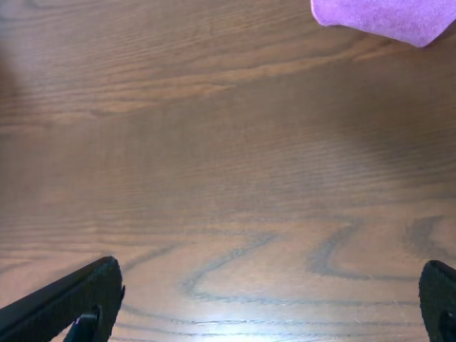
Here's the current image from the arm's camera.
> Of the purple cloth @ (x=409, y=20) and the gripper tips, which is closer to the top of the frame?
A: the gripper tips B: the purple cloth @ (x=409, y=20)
B
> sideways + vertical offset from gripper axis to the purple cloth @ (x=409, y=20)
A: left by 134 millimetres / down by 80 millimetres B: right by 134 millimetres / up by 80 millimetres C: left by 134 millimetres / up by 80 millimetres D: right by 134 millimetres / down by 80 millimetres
B
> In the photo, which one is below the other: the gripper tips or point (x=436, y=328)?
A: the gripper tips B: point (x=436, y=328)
B
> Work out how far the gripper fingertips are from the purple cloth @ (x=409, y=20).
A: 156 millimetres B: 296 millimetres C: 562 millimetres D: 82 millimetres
B
